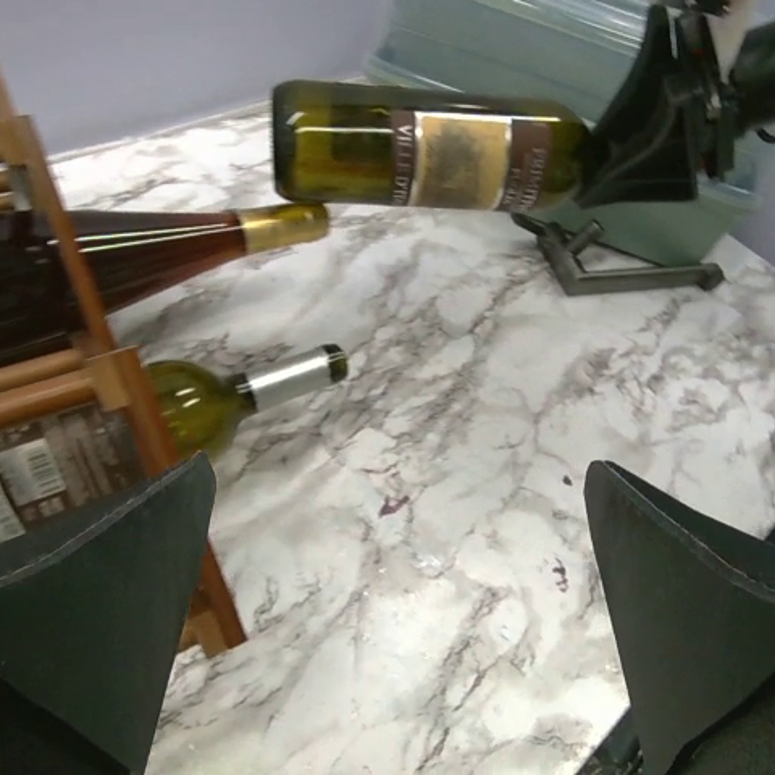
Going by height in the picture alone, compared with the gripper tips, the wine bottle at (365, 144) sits higher.
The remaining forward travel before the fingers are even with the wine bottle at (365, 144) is 27.7 cm.
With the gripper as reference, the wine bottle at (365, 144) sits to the left.
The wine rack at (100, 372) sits 13.3 cm from the gripper's fingertips.
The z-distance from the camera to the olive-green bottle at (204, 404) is 38.3 cm.
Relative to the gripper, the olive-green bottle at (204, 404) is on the left.
